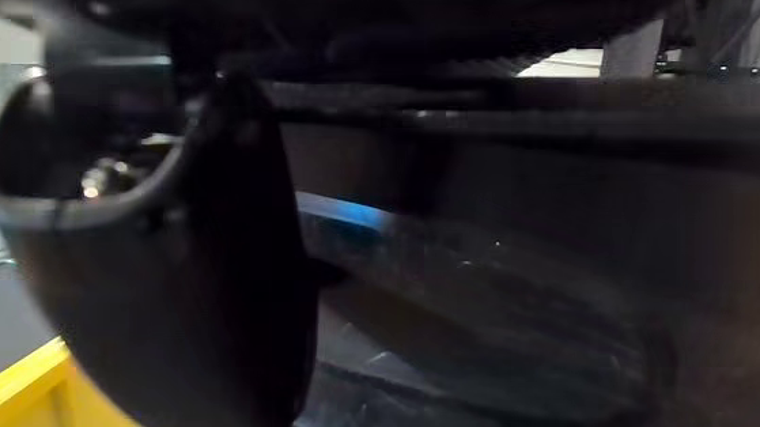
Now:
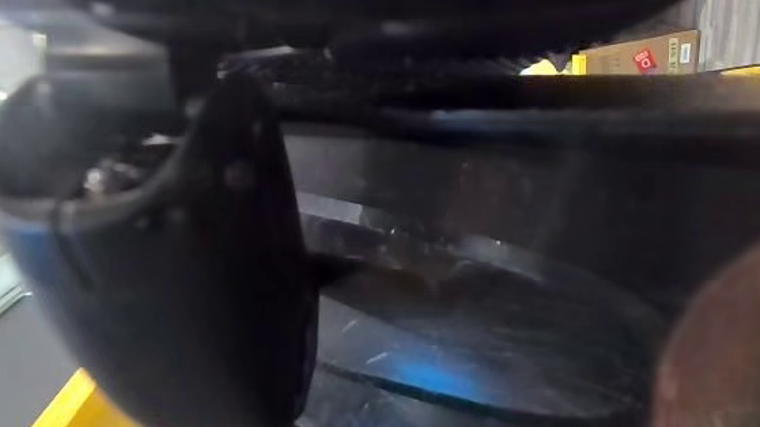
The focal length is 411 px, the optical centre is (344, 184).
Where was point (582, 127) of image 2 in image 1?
on the gripper
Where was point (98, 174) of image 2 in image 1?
on the gripper
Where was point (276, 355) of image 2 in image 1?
on the gripper
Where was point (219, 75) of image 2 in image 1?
on the gripper
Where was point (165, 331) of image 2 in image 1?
on the gripper
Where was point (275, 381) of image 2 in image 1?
on the gripper
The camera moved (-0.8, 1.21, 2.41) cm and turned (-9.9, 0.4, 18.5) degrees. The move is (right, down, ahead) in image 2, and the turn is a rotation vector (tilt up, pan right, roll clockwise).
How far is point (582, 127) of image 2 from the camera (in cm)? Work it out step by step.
Match in image 1: it moves with the camera, so can't triangulate
Depth by eye: about 5.9 cm
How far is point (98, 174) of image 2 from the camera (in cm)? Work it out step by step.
Match in image 1: it moves with the camera, so can't triangulate
Depth by eye: about 5.3 cm
